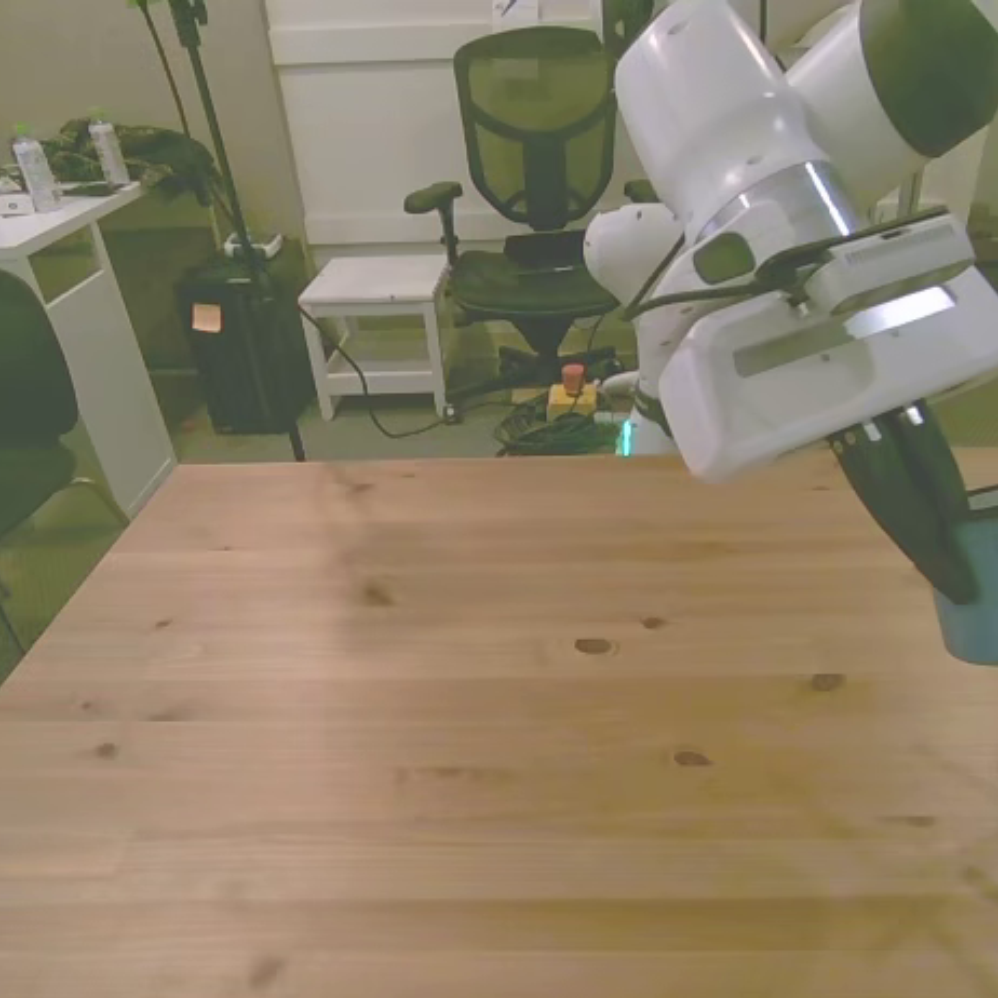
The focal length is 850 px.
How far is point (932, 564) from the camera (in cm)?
42.1
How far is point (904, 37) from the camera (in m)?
0.441
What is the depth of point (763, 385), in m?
0.410
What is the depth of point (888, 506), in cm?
42.5
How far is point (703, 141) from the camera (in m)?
0.437
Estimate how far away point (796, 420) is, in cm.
40.8
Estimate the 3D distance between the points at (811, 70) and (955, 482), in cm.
24.9
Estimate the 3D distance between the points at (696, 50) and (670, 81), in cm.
1.9
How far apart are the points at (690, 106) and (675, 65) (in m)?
0.025
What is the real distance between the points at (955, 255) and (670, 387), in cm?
18.0
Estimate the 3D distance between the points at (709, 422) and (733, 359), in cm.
4.0
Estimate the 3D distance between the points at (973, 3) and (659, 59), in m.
0.161
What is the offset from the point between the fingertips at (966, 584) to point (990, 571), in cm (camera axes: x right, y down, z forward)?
0.8, -0.7, -0.8
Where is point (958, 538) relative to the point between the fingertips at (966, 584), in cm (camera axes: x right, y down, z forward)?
-0.5, -2.2, -0.2
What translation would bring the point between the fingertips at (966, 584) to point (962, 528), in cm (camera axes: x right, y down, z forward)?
-0.4, -2.8, -0.4
